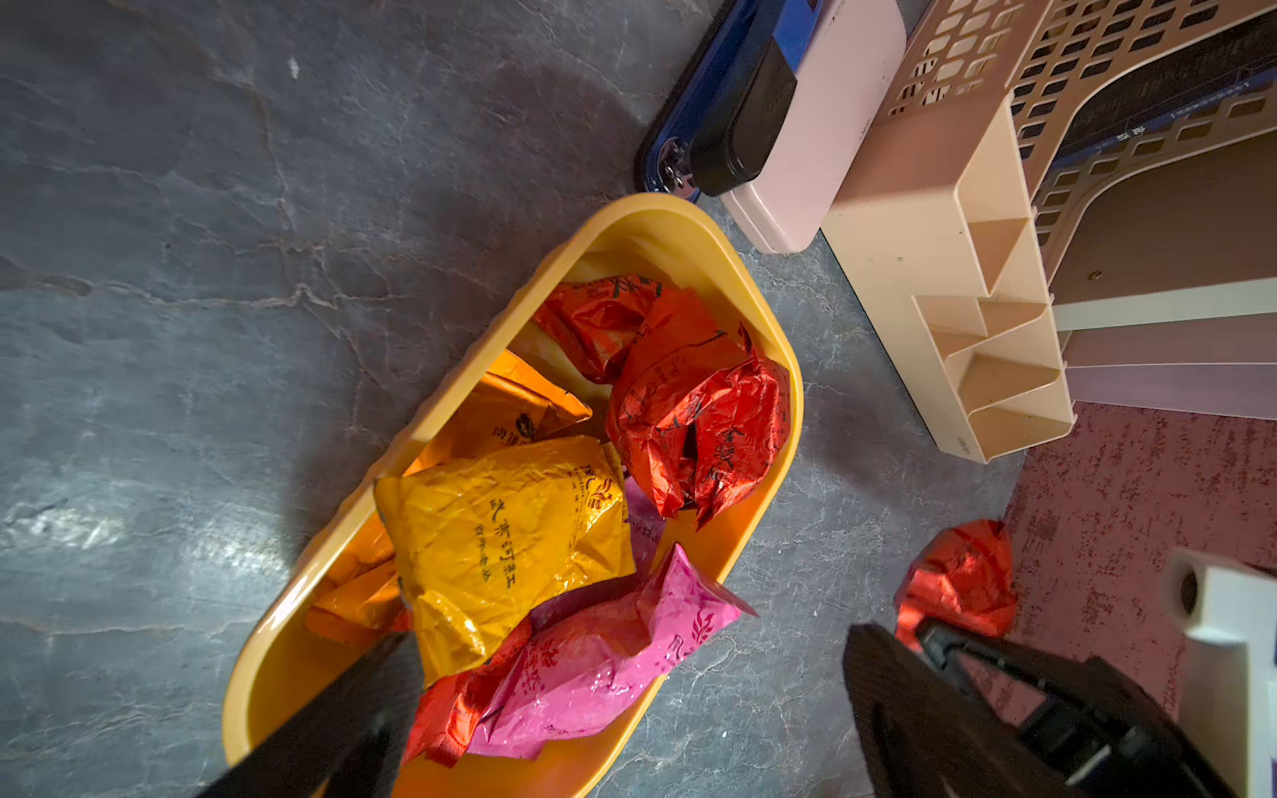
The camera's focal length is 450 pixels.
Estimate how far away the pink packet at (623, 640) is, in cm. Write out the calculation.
Physical size ≈ 11.6 cm
Edge pixels: (472, 753), (707, 579)
Size in the image = √((707 − 472)² + (753 − 579)²) = 292 px
Distance from the camera = focal length × physical size ÷ size in the image = 450 × 11.6 ÷ 292 = 17.9 cm
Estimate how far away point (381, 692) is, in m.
0.083
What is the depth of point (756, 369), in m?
0.188
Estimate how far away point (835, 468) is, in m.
0.386
